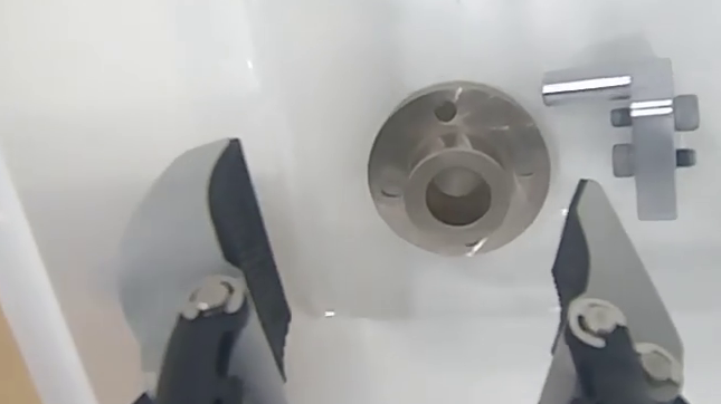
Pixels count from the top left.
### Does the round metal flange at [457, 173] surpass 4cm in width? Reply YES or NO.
YES.

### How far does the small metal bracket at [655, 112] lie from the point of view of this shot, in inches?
5.4in.

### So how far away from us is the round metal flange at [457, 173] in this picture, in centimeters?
15.2cm.

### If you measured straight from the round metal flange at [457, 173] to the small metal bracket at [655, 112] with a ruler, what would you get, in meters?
0.054m.

